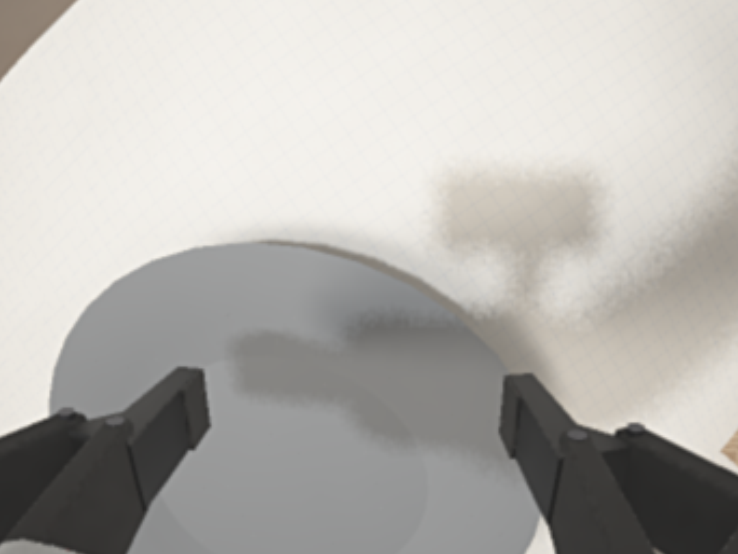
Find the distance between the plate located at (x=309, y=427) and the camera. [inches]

8.4 inches from the camera.

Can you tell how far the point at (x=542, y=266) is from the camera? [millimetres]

That's 196 millimetres.

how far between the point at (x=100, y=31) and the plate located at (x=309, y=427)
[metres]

Estimated: 0.213 metres.

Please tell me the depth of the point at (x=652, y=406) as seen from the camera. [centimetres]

About 20.8 centimetres from the camera.

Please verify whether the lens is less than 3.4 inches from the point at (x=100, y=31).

No

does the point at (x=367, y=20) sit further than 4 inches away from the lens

Yes

